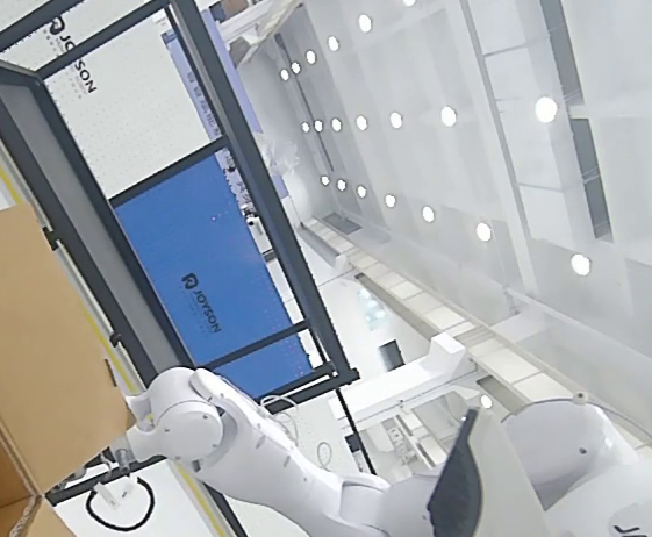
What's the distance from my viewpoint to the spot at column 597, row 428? Approximately 0.57 meters
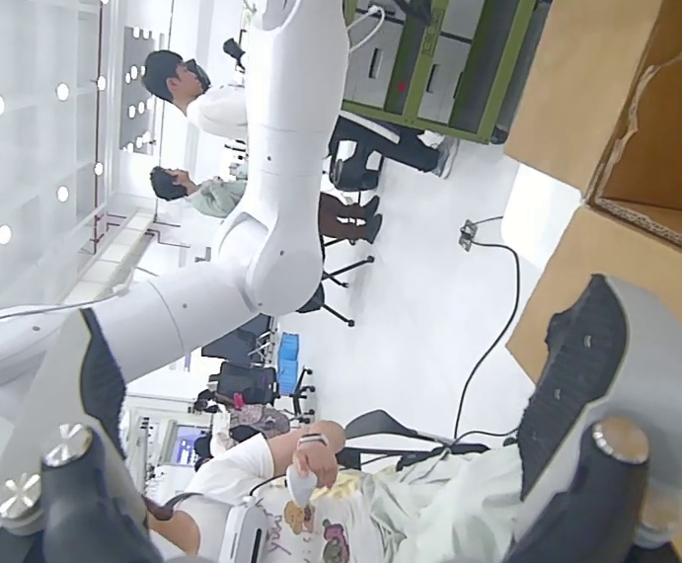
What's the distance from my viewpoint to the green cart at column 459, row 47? Approximately 1.84 meters
